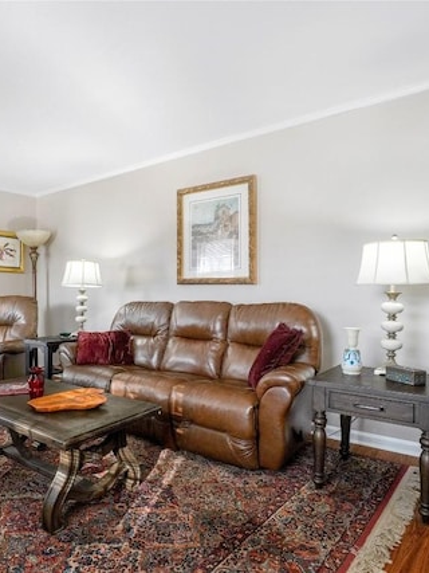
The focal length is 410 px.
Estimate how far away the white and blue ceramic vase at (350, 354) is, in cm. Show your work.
Opposite edges: (351, 327), (351, 375)
Real span ≈ 27.3 cm
Span in pixels = 375 - 327 = 48 px
Depth = focal length × real span / span in pixels = 410 × 27.3 / 48 = 233.2 cm
